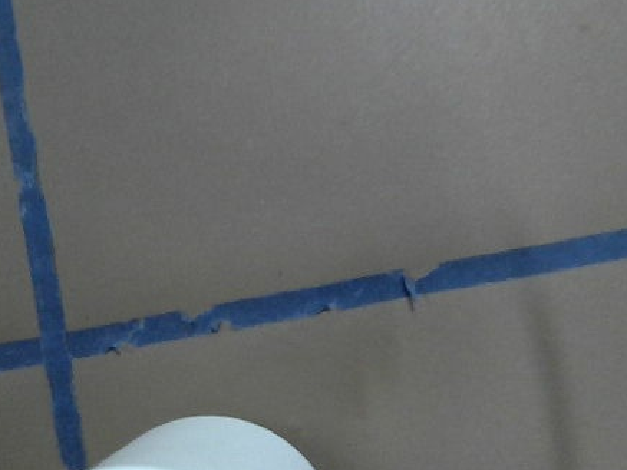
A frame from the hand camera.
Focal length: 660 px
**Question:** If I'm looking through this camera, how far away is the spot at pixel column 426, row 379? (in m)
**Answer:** 0.225m or so.

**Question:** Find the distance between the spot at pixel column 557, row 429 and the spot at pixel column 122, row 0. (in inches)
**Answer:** Somewhere around 8.4in.

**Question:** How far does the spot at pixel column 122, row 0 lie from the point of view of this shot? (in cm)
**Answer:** The camera is 23.9cm from the spot at pixel column 122, row 0.

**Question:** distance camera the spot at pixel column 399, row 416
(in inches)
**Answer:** I'd say 8.8in.

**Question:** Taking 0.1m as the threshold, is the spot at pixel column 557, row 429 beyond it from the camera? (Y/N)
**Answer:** Y

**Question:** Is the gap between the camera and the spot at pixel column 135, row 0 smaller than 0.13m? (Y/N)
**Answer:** N

